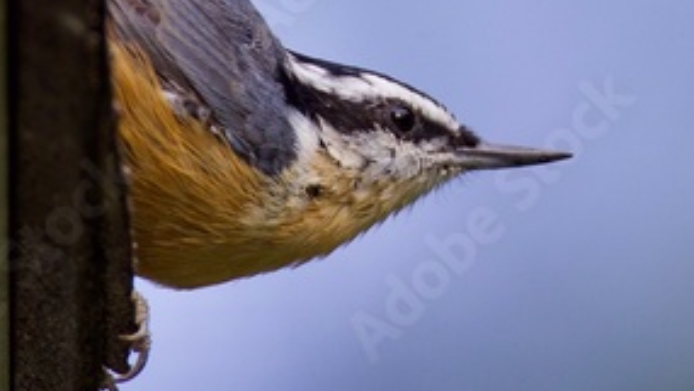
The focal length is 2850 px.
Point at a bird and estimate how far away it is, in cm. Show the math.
Position in the image: (258, 129)
Edges: (107, 37), (404, 207)
Size in pixels = √((404 − 107)² + (207 − 37)²) = 342 px
True size ≈ 4.2 cm
Distance = focal length × true size / size in pixels = 2850 × 4.2 / 342 = 35.0 cm
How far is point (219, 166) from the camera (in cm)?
34.3
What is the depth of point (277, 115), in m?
0.356
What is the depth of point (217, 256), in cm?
35.0
